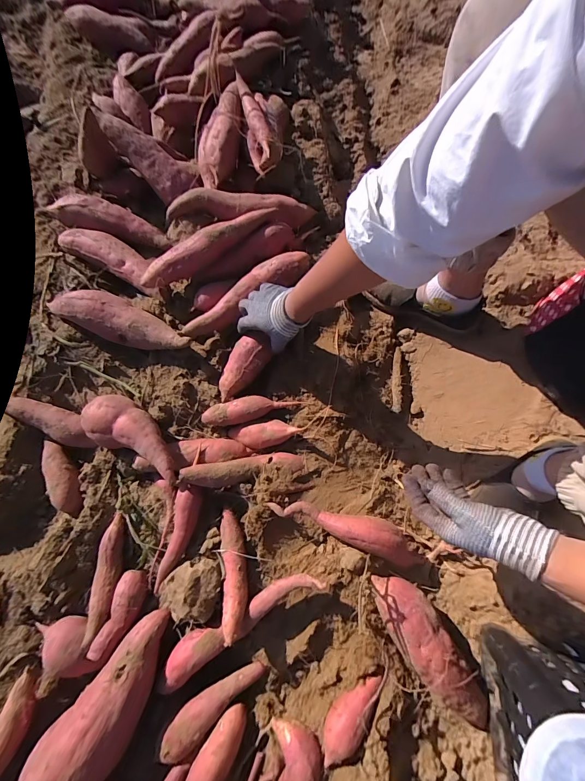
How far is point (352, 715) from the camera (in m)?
0.470
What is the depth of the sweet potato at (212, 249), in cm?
63.4
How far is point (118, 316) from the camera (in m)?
0.596
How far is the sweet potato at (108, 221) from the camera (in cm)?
68.7
